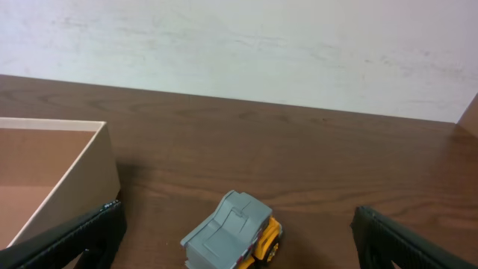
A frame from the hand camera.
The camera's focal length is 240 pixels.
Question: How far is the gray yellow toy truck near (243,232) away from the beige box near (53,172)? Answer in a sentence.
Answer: The gray yellow toy truck near (243,232) and the beige box near (53,172) are 10.3 in apart.

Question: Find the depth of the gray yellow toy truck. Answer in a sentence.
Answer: The depth of the gray yellow toy truck is 8.1 in.

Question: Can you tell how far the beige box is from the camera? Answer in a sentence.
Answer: From the viewpoint of this photo, the beige box is 12.0 in away.

